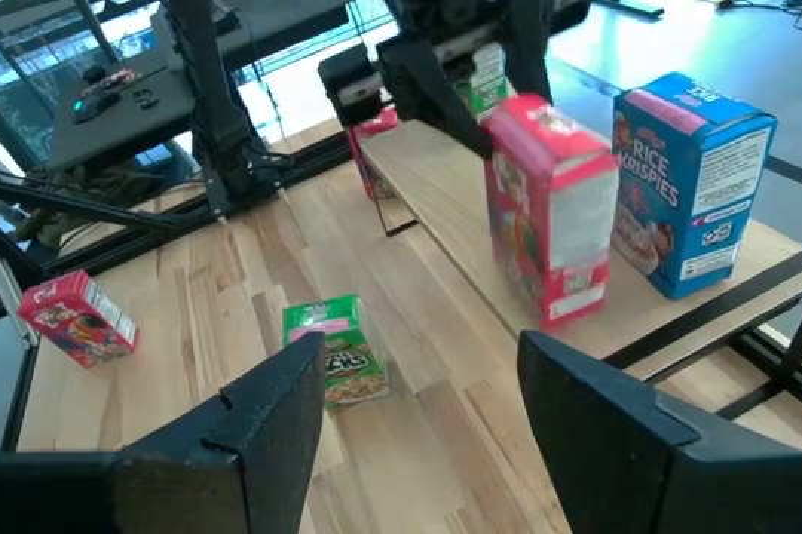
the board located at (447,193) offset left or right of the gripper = Right: 52 millimeters.
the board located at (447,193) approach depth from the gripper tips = 361 millimeters.
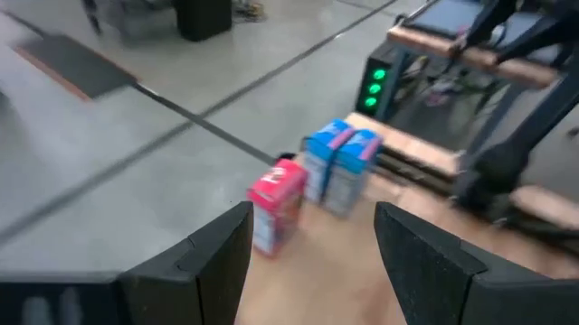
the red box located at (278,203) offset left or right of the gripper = Left: 26 millimeters.
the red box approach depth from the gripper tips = 201 millimeters.
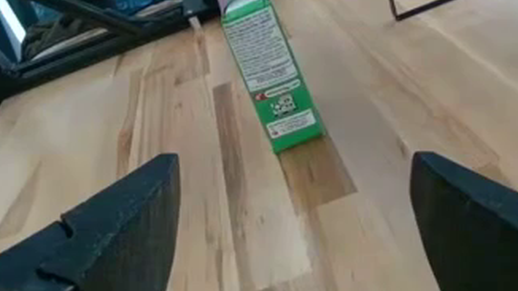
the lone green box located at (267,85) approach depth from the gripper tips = 255 millimeters.
